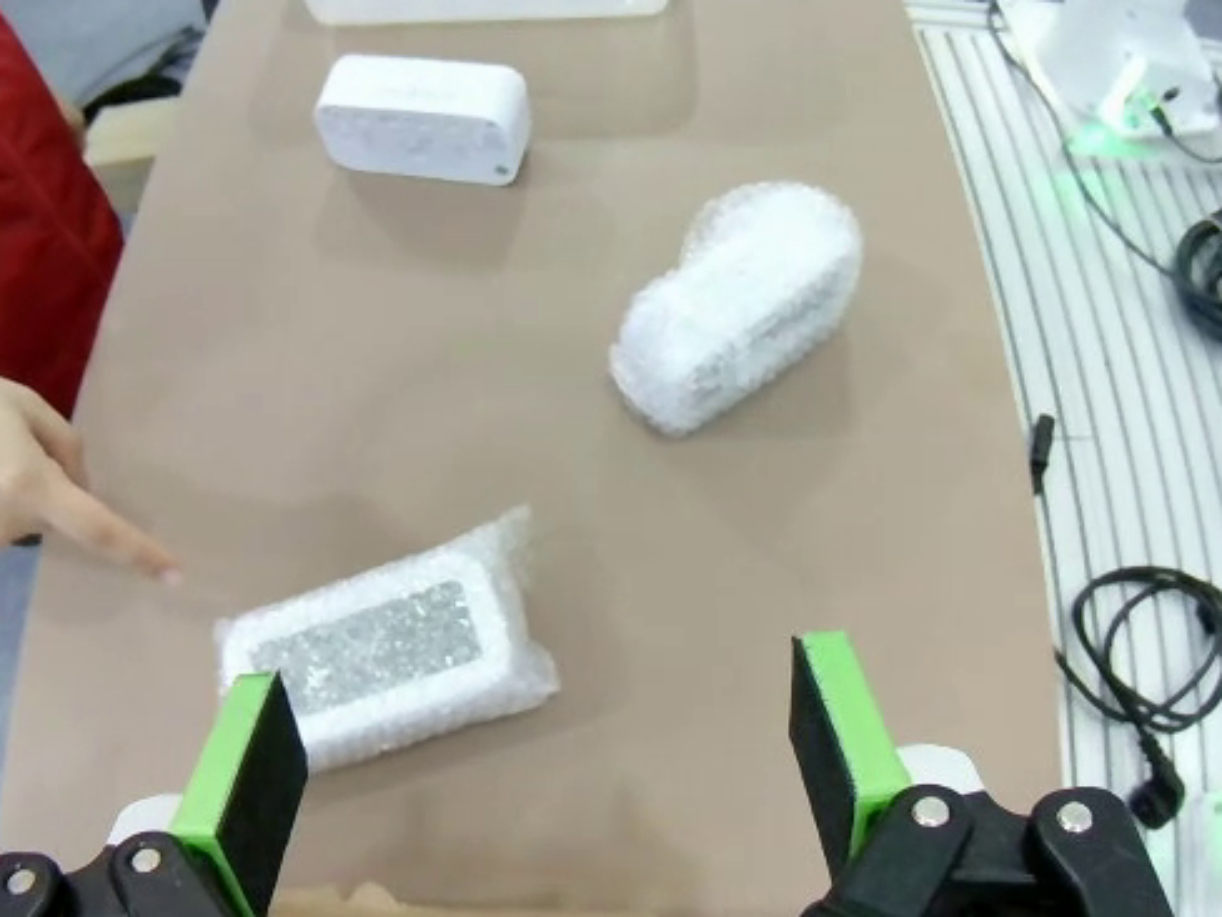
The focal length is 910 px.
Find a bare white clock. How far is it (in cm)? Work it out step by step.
Location: (426, 119)
Edges: (317, 106), (529, 129)
Size in the image = √((529 − 317)² + (129 − 106)²) = 213 px
True size ≈ 13.9 cm
Depth = focal length × true size ÷ size in the image = 910 × 13.9 ÷ 213 = 59.4 cm
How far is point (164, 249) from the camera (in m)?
0.607
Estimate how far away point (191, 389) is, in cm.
55.2
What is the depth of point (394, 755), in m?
0.445
